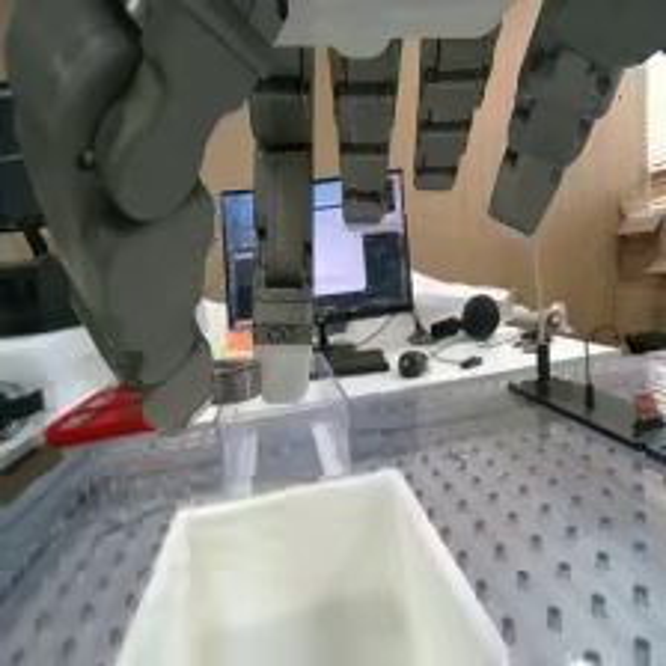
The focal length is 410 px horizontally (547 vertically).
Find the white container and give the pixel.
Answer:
[298, 521]

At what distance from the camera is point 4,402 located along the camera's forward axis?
87.2cm

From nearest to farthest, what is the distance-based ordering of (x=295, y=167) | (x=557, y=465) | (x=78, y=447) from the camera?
1. (x=295, y=167)
2. (x=557, y=465)
3. (x=78, y=447)

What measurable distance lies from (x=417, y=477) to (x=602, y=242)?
11.263ft

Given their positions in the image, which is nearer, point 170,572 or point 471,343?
point 170,572

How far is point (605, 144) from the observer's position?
10.019 feet

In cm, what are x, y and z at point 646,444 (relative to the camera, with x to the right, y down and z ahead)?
(25.5, 7.0, 33.2)

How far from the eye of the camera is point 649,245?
9.613 feet

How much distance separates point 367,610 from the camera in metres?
0.186

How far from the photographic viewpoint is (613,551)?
0.764 ft

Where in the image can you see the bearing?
[236,382]

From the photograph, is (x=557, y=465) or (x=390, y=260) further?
(x=390, y=260)

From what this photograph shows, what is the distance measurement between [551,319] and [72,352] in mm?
2800

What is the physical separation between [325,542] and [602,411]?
0.345 meters

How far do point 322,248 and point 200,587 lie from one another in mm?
1030

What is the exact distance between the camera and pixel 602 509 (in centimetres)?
27.0

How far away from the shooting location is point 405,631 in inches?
7.00

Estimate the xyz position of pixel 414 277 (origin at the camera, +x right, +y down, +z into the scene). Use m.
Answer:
(0.237, -0.124, 1.250)

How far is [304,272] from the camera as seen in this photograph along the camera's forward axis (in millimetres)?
138
